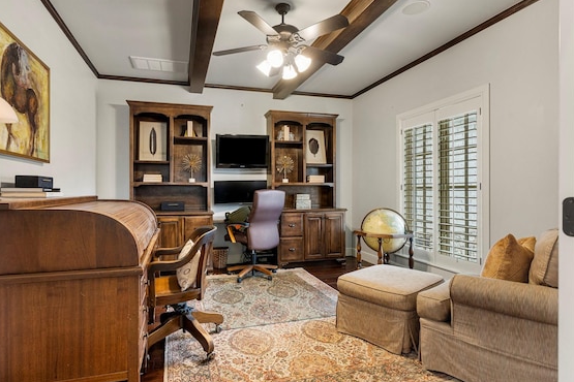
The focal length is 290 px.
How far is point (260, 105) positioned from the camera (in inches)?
186

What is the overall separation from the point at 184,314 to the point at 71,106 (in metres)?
2.56

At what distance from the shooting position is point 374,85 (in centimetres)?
455

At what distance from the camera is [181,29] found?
2.88 metres

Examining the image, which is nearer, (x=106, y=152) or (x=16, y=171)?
(x=16, y=171)

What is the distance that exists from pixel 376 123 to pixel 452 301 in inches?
130

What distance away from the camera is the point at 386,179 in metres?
4.37

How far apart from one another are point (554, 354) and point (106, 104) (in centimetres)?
499

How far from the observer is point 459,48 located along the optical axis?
3209 millimetres

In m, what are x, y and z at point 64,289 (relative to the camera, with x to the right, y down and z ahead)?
(-1.00, 0.44, 1.26)

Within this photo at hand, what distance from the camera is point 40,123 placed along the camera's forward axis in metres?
2.26

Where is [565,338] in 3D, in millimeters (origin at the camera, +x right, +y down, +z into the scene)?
(636, 338, 704)

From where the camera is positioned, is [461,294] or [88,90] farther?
[88,90]

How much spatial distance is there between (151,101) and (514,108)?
4.25m

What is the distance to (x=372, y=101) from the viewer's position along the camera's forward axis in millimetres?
4657

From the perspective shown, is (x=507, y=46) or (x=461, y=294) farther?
(x=507, y=46)

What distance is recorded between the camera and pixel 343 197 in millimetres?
5172

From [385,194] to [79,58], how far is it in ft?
14.0

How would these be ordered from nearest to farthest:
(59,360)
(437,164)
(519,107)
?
1. (59,360)
2. (519,107)
3. (437,164)

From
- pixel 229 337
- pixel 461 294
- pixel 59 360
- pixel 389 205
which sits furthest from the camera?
pixel 389 205

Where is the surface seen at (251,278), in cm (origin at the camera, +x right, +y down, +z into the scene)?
(-46, 113, 375)

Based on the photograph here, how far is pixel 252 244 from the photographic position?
3.62 metres

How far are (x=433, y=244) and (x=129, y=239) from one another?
3344mm
